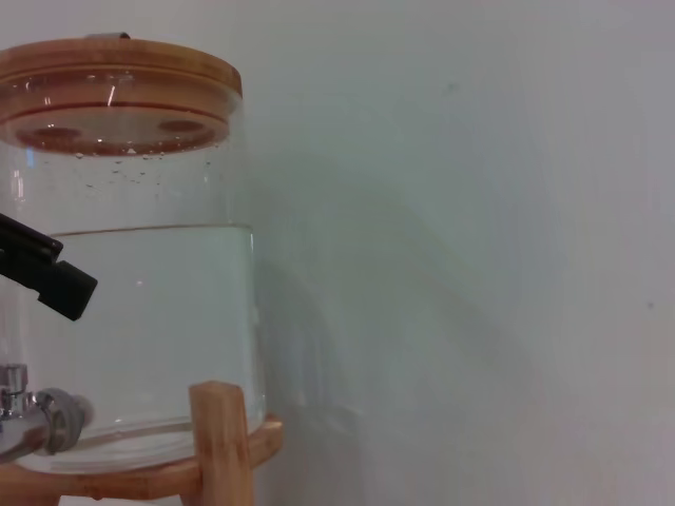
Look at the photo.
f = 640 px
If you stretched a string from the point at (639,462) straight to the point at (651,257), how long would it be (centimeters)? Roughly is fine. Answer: Around 12 centimeters.
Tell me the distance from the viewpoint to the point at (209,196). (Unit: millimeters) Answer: Around 370 millimeters.
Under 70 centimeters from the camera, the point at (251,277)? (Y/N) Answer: Y.
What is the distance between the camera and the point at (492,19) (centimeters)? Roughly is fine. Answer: Around 41 centimeters.
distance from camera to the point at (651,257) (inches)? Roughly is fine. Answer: Around 15 inches.
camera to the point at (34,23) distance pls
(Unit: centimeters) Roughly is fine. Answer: Around 64 centimeters.
